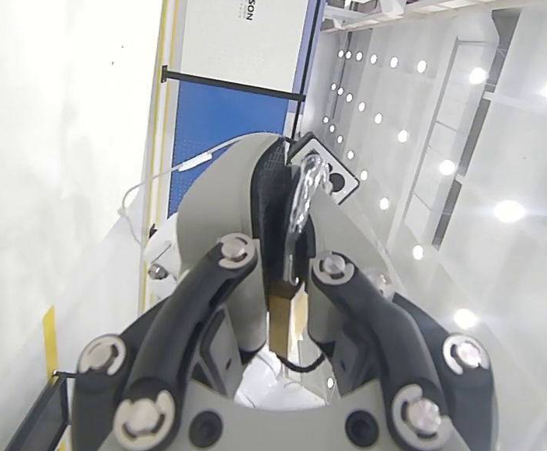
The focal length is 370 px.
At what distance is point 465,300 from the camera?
494.9cm

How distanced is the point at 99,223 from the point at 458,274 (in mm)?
5319

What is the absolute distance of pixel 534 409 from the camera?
405.6cm

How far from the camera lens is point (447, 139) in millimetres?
5259

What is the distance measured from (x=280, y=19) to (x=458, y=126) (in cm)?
362.4

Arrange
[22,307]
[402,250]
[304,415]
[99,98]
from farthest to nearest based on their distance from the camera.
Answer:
[402,250]
[99,98]
[22,307]
[304,415]

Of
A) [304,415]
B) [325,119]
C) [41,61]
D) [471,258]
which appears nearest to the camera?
[304,415]

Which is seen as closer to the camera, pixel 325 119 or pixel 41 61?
pixel 41 61

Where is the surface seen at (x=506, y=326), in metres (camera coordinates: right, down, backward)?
(2.776, 1.217, -4.408)

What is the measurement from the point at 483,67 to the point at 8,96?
568.3 cm

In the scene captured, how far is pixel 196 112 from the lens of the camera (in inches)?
115.73

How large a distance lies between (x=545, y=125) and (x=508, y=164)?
2.084ft

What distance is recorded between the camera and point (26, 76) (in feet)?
0.88

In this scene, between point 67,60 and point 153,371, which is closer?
point 153,371

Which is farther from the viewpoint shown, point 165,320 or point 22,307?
point 22,307

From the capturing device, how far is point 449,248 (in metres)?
5.22

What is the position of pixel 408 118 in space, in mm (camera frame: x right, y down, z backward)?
(2323, -1829, -6099)

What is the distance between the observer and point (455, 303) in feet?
16.78

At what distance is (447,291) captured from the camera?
5.27 metres

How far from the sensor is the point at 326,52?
6840 millimetres

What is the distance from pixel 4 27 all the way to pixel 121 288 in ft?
10.92

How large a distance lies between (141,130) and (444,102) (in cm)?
571.9

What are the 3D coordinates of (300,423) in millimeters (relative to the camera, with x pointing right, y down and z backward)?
(5, 33, -66)
